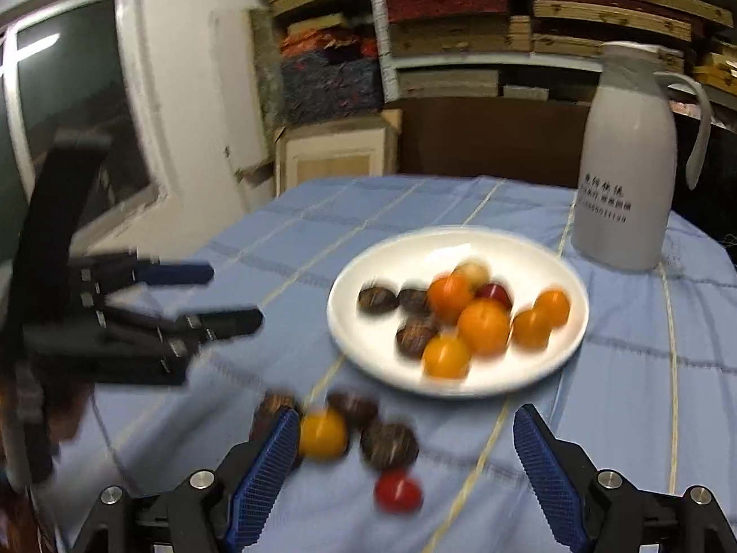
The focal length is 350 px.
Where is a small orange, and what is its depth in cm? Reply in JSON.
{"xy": [551, 302], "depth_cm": 30.1}
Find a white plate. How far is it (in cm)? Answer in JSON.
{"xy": [420, 257], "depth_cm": 42.5}
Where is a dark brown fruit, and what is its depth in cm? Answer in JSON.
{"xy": [357, 409], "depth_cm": 24.3}
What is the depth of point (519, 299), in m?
0.360
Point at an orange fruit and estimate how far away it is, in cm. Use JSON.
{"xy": [482, 325], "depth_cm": 28.0}
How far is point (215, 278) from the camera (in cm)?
48.1
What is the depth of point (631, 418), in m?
0.235
